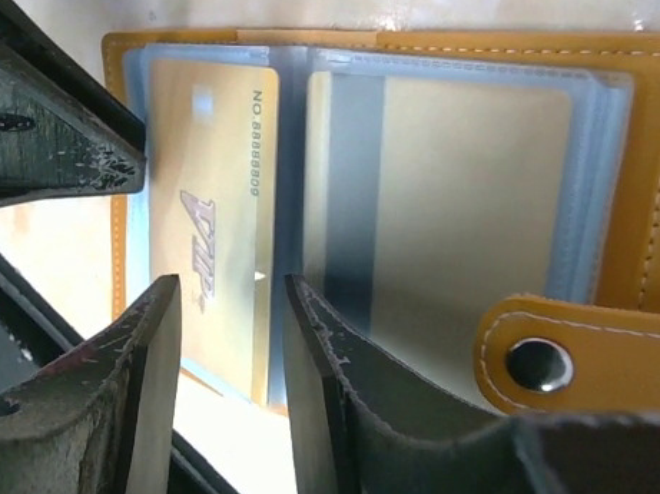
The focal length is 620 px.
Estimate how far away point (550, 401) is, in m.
0.102
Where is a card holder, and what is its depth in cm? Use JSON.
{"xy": [654, 344], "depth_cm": 9.4}
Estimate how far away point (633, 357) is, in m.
0.096
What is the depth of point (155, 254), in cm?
18.6
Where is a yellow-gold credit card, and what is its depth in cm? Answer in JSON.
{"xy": [211, 100], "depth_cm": 15.6}
